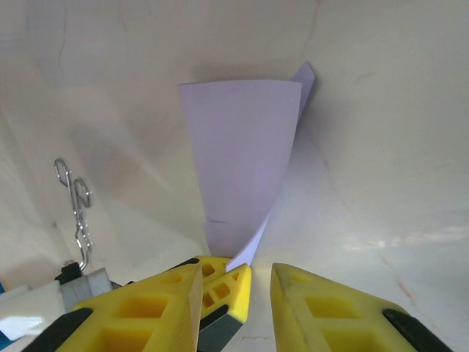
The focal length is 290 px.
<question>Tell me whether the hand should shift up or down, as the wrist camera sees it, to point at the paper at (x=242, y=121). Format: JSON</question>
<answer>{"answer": "up"}</answer>
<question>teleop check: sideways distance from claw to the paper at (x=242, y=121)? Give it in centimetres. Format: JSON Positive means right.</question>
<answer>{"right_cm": 0.3}</answer>
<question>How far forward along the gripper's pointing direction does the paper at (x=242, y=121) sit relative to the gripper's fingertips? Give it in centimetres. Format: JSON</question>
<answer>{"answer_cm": 10.1}</answer>
